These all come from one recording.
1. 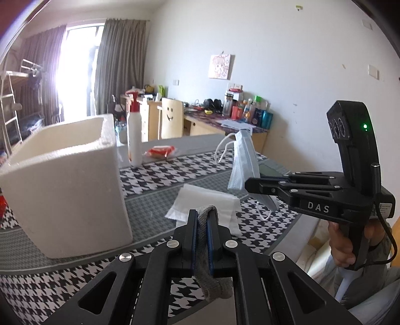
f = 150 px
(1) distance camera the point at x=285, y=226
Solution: 284 mm
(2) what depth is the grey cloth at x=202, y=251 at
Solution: 102 mm
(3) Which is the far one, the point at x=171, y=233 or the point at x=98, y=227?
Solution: the point at x=171, y=233
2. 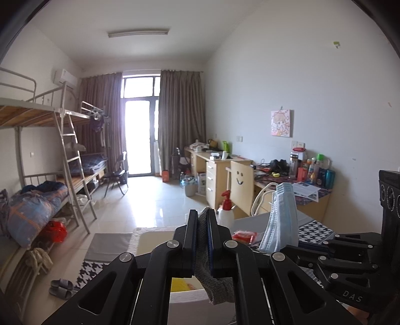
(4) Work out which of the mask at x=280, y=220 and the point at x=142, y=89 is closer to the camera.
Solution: the mask at x=280, y=220
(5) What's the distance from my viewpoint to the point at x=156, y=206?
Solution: 2299 mm
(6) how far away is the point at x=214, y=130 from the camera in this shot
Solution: 3266 mm
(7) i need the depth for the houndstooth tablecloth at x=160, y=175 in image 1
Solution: 384 mm
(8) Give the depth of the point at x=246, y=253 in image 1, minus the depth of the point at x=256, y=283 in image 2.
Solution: 22 mm
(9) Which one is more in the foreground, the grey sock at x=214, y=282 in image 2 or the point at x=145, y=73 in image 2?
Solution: the grey sock at x=214, y=282 in image 2
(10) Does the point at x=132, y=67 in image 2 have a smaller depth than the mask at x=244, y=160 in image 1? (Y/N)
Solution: N
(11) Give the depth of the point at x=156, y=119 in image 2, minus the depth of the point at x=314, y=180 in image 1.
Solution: 3391 mm
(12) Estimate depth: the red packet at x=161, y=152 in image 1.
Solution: 451 mm
